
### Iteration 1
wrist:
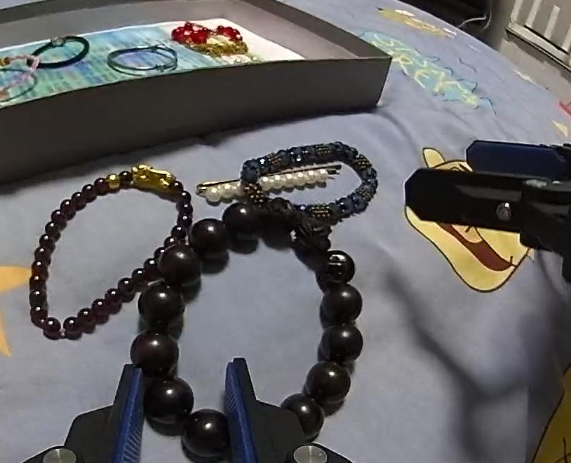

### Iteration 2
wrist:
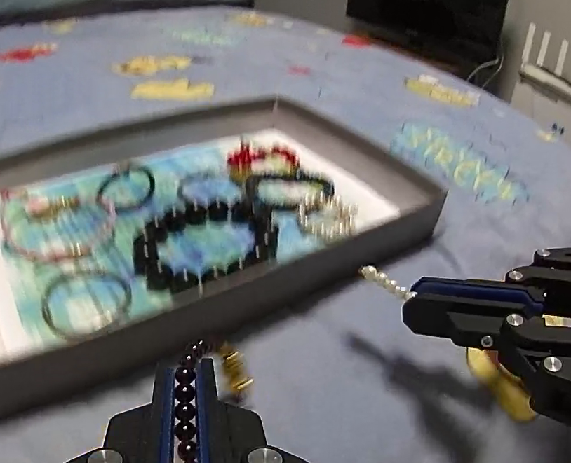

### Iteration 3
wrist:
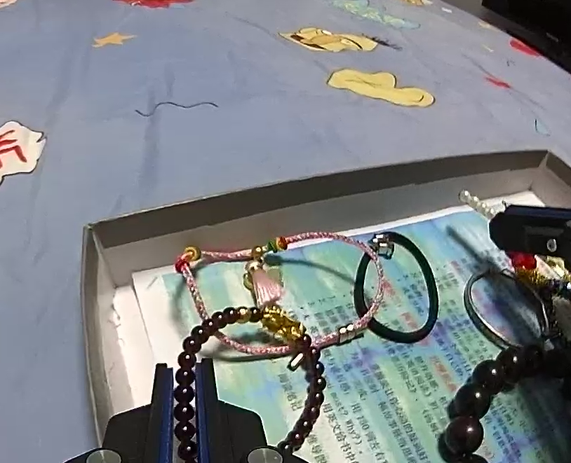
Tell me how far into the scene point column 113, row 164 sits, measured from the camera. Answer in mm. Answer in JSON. {"estimate_mm": 228}
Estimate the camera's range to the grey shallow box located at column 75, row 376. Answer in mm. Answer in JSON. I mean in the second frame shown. {"estimate_mm": 150}
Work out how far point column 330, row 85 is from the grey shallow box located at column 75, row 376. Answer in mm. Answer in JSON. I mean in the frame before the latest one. {"estimate_mm": 532}
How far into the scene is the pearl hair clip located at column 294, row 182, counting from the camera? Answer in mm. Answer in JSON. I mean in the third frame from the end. {"estimate_mm": 181}
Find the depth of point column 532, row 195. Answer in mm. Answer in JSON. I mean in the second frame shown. {"estimate_mm": 425}
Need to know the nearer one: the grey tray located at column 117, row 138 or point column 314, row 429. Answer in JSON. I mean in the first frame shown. {"estimate": "point column 314, row 429"}
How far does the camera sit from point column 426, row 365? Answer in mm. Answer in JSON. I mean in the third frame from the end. {"estimate_mm": 147}
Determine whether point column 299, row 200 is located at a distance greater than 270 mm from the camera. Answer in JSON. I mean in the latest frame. {"estimate": false}
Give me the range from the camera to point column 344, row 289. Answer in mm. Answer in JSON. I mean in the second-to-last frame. {"estimate_mm": 235}
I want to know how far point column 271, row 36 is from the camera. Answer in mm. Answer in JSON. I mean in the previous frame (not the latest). {"estimate_mm": 858}
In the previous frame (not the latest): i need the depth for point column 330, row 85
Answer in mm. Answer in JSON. {"estimate_mm": 586}
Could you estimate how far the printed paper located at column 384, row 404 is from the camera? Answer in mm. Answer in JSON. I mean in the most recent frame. {"estimate_mm": 145}
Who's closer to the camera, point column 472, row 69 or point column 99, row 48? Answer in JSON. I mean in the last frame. {"estimate": "point column 99, row 48"}
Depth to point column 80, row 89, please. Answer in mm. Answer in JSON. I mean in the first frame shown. {"estimate_mm": 143}
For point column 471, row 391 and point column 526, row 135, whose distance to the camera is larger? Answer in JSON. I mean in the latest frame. {"estimate": "point column 526, row 135"}
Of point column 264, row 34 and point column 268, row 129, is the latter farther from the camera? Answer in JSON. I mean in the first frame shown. {"estimate": false}
